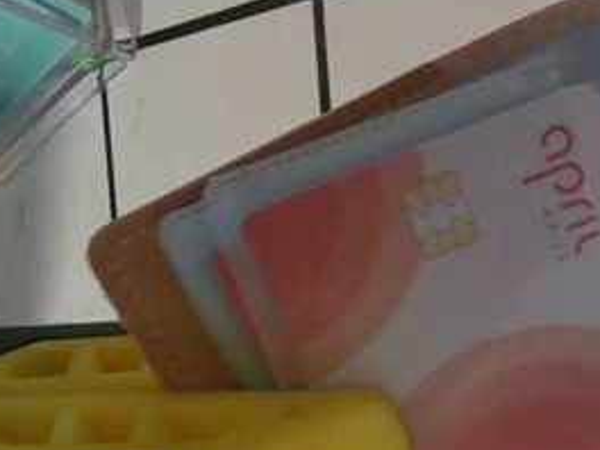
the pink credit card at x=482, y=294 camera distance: 0.13 metres
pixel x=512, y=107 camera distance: 0.12 metres
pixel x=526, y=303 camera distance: 0.13 metres
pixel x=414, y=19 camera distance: 0.20 metres
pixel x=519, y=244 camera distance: 0.12 metres
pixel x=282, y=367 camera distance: 0.13 metres
